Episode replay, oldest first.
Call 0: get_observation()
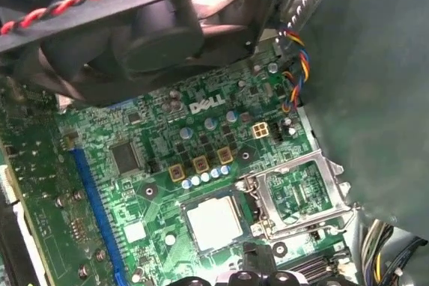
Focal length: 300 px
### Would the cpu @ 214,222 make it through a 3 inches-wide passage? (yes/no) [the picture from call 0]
Yes

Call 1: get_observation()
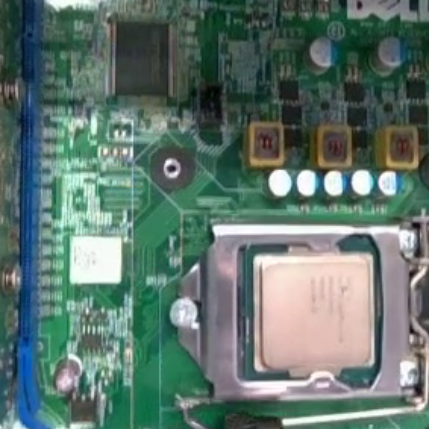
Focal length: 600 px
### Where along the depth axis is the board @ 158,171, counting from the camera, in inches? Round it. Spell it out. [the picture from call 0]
Nine inches

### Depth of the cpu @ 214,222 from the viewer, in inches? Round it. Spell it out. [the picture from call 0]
Eight inches

